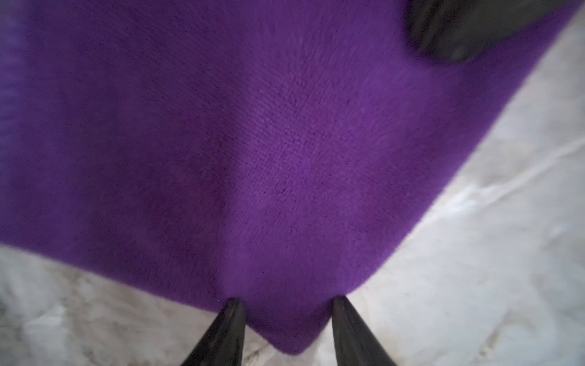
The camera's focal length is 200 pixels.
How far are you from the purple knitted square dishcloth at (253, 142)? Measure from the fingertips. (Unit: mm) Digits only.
70

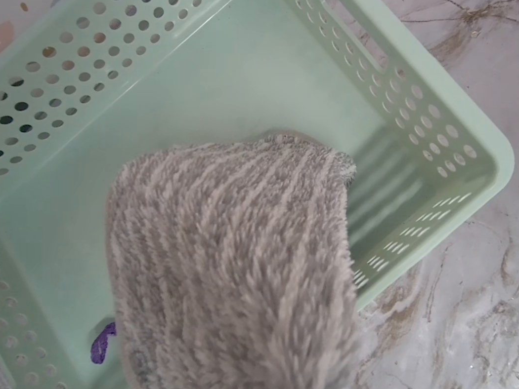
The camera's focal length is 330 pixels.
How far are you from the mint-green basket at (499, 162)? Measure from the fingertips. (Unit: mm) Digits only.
144

